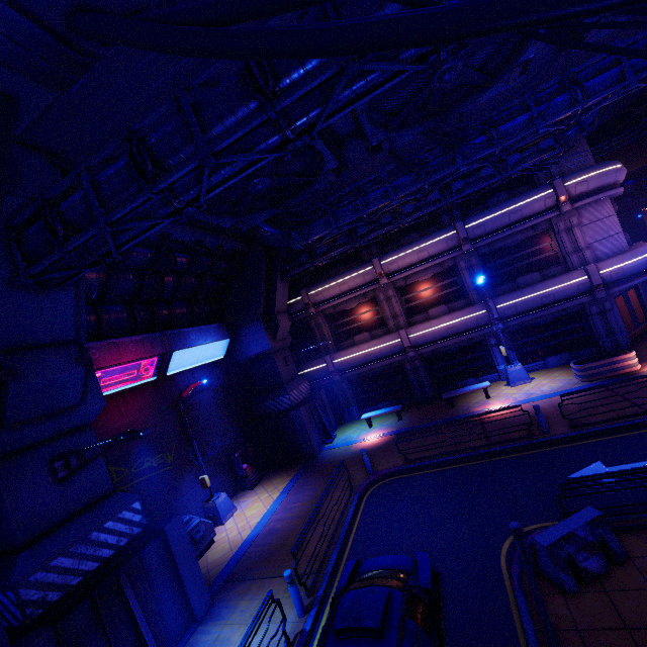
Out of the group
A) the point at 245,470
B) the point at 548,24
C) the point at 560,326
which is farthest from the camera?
the point at 560,326

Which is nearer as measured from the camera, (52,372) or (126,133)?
(126,133)

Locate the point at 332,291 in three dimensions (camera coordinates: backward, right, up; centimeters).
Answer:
(-2062, 55, 203)

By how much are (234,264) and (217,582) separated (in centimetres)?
1375

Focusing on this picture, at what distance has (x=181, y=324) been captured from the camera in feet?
54.2

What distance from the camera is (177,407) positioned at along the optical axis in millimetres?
15281

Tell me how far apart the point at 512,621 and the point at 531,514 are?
10.2 feet

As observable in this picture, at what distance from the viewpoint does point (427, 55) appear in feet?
15.8

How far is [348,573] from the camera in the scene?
701cm

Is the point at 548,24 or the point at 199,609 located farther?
the point at 199,609

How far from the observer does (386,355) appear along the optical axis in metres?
20.1

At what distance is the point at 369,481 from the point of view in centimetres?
1304

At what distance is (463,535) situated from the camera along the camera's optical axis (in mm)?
8727

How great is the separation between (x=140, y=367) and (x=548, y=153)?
66.0 feet

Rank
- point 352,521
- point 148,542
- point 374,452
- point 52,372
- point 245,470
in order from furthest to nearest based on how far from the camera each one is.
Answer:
point 245,470
point 374,452
point 352,521
point 148,542
point 52,372

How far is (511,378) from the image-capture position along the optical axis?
17234mm

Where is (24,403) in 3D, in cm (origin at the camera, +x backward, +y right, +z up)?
(-730, -674, -181)

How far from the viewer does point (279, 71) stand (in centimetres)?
478

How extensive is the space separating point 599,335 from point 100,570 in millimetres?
22513

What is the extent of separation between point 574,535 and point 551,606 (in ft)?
4.40

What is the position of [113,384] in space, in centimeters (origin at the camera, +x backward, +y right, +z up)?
(-1259, -817, -238)

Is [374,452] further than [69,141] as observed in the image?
Yes

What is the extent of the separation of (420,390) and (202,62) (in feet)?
60.8
